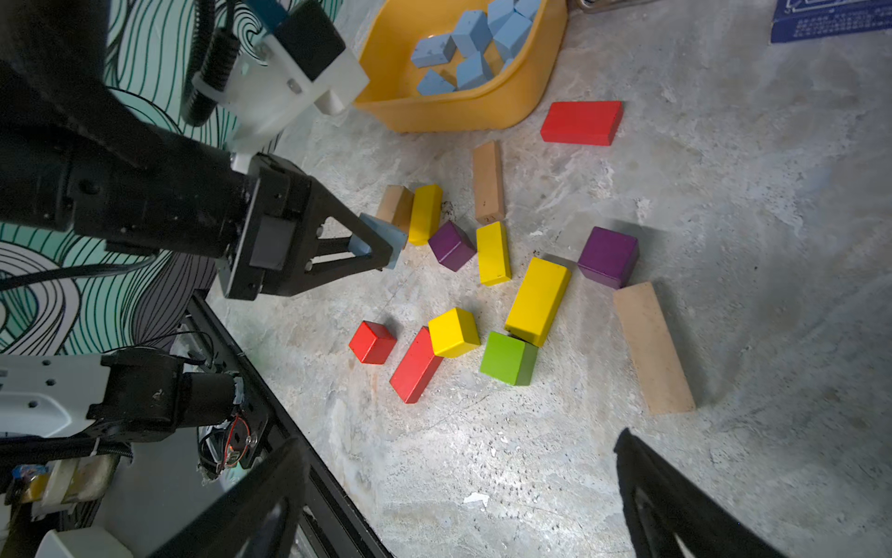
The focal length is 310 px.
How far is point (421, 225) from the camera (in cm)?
32.6
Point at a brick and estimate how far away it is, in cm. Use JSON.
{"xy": [661, 378], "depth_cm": 19.2}
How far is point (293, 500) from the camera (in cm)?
9.2
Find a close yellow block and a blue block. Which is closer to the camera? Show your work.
Close yellow block: pixel (540, 295), depth: about 24.3 cm
Blue block: pixel (472, 36), depth: about 34.6 cm
Depths: 24.3 < 34.6
Closer to the camera: close yellow block
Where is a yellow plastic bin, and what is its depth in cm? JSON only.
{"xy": [490, 107], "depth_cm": 28.5}
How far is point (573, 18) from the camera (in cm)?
31.5
